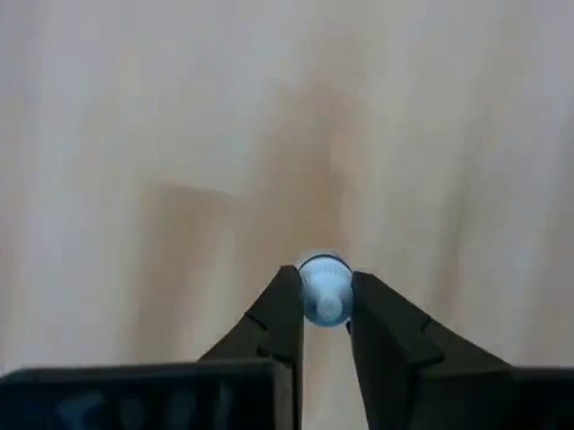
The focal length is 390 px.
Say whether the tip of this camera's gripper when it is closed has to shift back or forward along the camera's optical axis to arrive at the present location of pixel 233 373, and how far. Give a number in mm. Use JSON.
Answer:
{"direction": "back", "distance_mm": 74}

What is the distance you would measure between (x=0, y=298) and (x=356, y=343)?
0.505 feet

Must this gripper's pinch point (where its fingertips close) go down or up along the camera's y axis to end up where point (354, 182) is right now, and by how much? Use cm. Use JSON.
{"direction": "up", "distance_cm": 3.4}

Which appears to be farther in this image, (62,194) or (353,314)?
(62,194)

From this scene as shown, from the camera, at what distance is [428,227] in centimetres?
17.1

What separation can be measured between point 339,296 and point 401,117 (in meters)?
0.100

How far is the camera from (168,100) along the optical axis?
0.158 meters

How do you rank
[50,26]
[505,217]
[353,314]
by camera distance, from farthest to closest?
[505,217], [50,26], [353,314]

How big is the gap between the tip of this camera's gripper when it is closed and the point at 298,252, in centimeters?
6.0

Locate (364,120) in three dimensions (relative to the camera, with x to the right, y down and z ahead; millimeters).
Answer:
(33, -40, 164)

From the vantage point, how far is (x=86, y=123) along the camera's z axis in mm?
157

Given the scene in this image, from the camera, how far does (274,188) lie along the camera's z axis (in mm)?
165

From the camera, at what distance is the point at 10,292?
0.533 feet

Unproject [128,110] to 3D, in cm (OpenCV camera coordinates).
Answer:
(-6.4, -4.2, 15.8)

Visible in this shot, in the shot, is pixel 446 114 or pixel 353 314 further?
pixel 446 114

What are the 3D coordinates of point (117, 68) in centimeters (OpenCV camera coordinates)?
(-6.8, -5.9, 15.6)

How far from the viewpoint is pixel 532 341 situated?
181mm

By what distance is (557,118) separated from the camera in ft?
0.556

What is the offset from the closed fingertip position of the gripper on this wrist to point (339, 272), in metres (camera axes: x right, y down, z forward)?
(0.001, -0.005, -0.009)

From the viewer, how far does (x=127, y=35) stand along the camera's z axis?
155 mm

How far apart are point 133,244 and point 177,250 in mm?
18

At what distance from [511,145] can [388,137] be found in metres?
0.056

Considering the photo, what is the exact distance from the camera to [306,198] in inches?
6.54

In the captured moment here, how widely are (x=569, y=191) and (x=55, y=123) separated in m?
0.225

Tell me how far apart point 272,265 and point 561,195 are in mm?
136

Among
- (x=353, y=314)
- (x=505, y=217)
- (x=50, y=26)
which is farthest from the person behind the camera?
(x=505, y=217)
